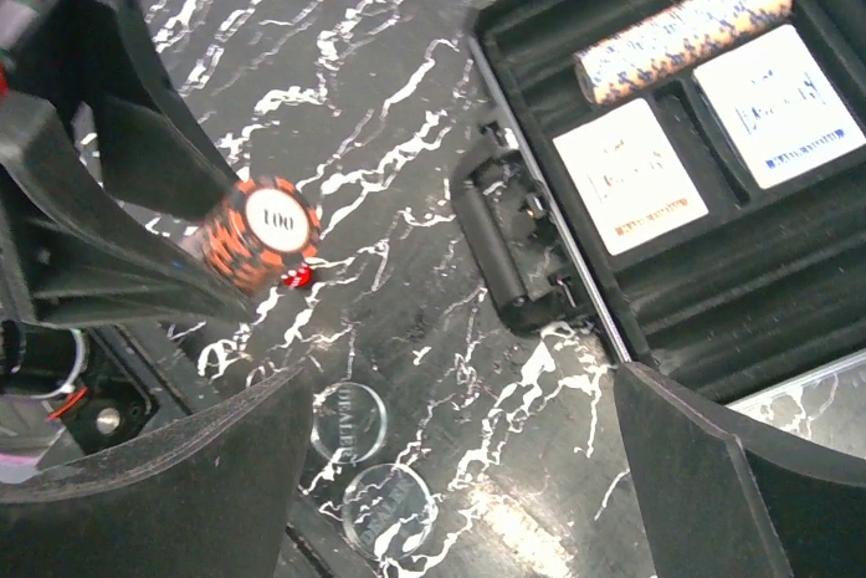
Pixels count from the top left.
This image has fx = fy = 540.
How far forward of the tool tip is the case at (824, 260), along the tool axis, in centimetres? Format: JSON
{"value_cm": 14}
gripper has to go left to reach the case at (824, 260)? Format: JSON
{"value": false}
